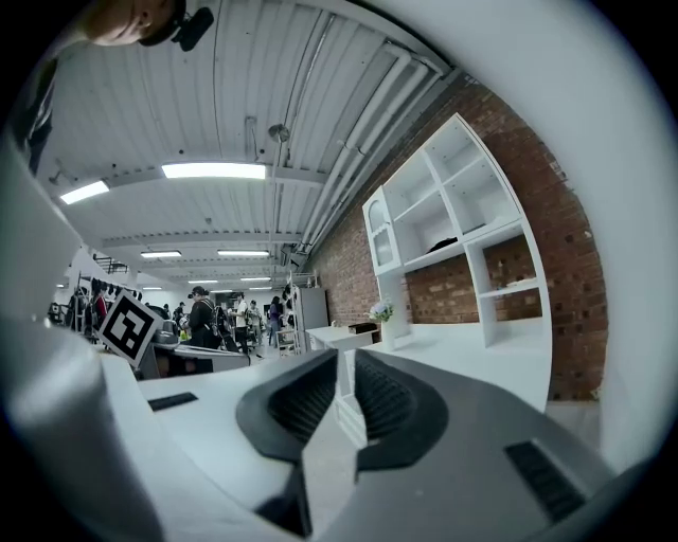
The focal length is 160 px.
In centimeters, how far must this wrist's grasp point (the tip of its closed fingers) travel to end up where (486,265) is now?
103.5

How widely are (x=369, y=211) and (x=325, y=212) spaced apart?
1231 mm

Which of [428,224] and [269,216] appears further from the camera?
[269,216]

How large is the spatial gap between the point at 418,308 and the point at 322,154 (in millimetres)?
2009

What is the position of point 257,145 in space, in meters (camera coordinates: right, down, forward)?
(-0.947, -1.421, 1.416)

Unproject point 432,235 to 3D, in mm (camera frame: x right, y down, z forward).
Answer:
(627, -244, 1004)

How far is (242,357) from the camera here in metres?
0.181

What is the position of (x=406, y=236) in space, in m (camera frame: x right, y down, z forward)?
(0.446, -0.237, 1.050)

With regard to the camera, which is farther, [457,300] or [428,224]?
[428,224]

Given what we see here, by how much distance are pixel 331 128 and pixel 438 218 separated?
1.477 meters

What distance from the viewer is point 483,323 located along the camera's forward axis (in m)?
0.529

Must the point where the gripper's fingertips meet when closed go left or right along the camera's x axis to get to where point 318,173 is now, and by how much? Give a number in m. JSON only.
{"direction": "left", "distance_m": 0.313}

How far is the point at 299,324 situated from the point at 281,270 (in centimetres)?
205.8

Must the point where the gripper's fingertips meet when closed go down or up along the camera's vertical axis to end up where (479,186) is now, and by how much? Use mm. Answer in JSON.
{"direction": "up", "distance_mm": 517}

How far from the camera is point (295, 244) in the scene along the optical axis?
12.667ft

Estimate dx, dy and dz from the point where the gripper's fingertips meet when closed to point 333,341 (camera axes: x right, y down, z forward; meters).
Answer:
(-0.074, 0.625, 1.353)

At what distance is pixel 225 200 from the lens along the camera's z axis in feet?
6.965

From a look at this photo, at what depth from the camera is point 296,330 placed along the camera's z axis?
3060mm

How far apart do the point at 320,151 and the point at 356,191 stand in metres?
0.688

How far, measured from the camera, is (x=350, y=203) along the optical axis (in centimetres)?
223.2

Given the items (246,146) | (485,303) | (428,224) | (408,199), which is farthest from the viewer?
(246,146)

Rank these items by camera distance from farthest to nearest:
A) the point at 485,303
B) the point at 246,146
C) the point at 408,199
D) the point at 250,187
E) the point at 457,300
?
the point at 250,187
the point at 246,146
the point at 408,199
the point at 457,300
the point at 485,303

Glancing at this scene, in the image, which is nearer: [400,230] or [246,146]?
[400,230]

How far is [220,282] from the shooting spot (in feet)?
13.207

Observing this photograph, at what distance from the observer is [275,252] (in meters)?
4.161

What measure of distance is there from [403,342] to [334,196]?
185.3cm

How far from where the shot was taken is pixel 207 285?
3871mm
